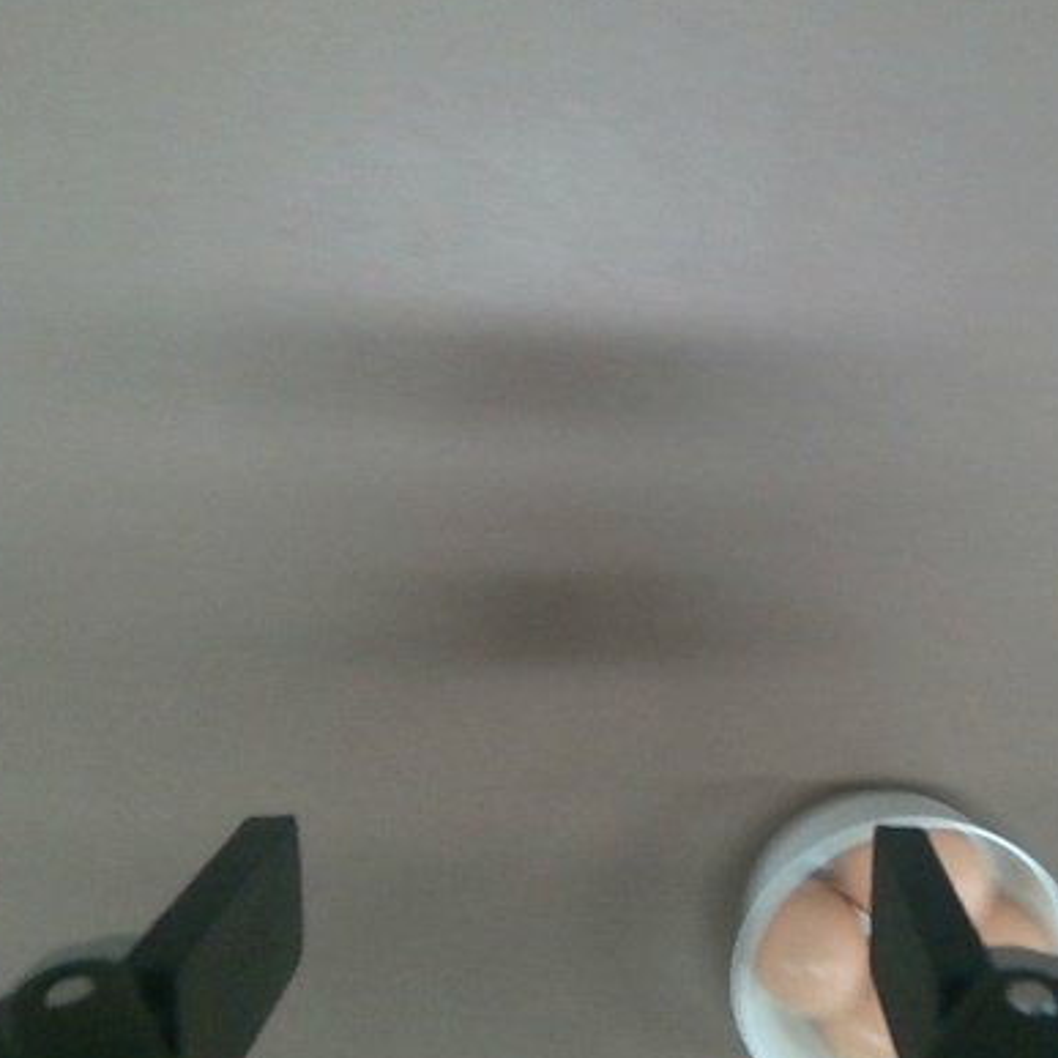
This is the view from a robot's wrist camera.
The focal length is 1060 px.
**Question:** Estimate depth: the orange-brown egg located at [813, 950]. No need to be exact.
**Answer:** Approximately 14 in.

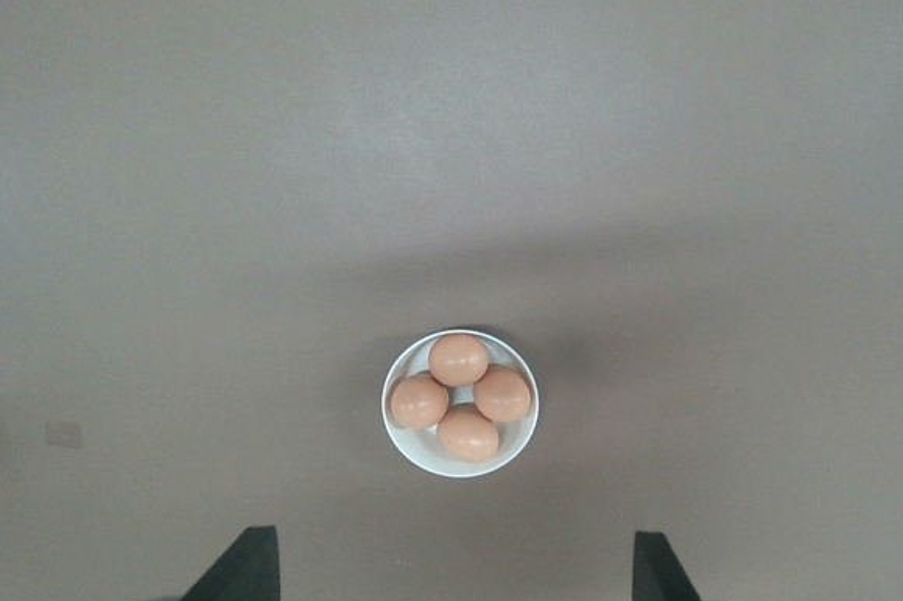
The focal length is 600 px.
**Question:** Estimate depth: the orange-brown egg located at [421, 400]. No need to be exact.
**Answer:** Approximately 18 in.

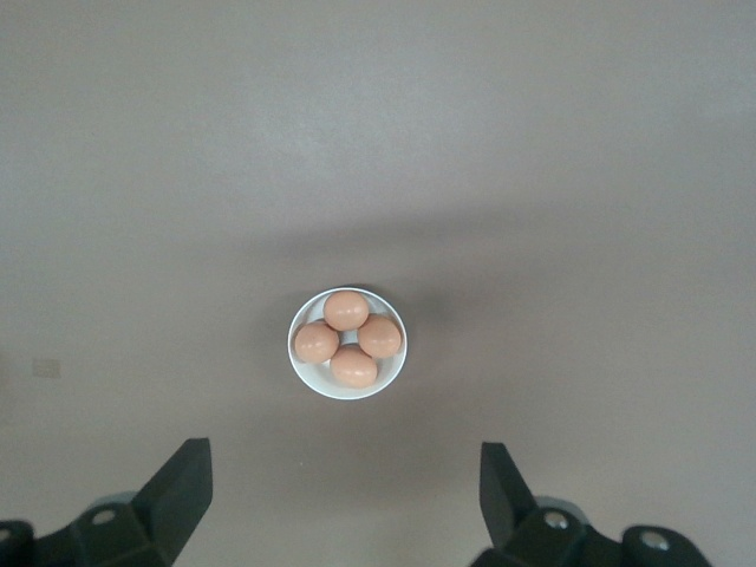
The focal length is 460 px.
**Question:** Estimate depth: the top egg located at [345, 310]. No need to be exact.
**Answer:** Approximately 18 in.

